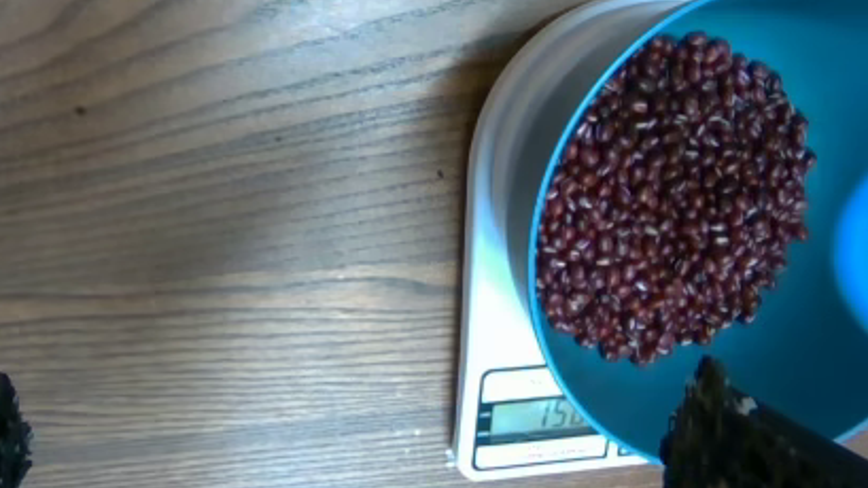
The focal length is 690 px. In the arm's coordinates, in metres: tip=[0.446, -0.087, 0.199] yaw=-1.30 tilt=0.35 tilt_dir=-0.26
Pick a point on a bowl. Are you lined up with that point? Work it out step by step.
Bowl: at (852, 43)
Going straight down, the gripper lands at: (270, 174)
Gap right in the picture ≈ 0.198 m
Gap up in the picture ≈ 0.056 m
Picture right, in the arm's axes = (cos(yaw), sin(yaw)) = (cos(-1.30), sin(-1.30)) = (0.267, -0.964)
Picture up, in the arm's axes = (-sin(yaw), cos(yaw)) = (0.964, 0.267)
Move = gap right · picture right + gap up · picture up = 0.198 · (0.267, -0.964) + 0.056 · (0.964, 0.267) = (0.107, -0.176) m
Target = tip + move = (0.446, -0.087) + (0.107, -0.176) = (0.553, -0.263) m
Distance to move = √(0.107² + (-0.176)²) = 0.206 m
Lined up (within 0.02 m)? 0.206 ≥ 0.02, so no
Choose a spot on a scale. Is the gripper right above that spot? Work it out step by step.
Scale: at (521, 431)
Going straight down, the gripper lands at: (270, 174)
Gap right in the picture ≈ 0.113 m
Gap up in the picture ≈ -0.121 m
Picture right, in the arm's axes = (cos(yaw), sin(yaw)) = (cos(-1.30), sin(-1.30)) = (0.267, -0.964)
Picture up, in the arm's axes = (-sin(yaw), cos(yaw)) = (0.964, 0.267)
Move = gap right · picture right + gap up · picture up = 0.113 · (0.267, -0.964) + (-0.121) · (0.964, 0.267) = (-0.086, -0.141) m
Target = tip + move = (0.446, -0.087) + (-0.086, -0.141) = (0.360, -0.228) m
Distance to move = √((-0.086)² + (-0.141)²) = 0.165 m
Lined up (within 0.02 m)? 0.165 ≥ 0.02, so no
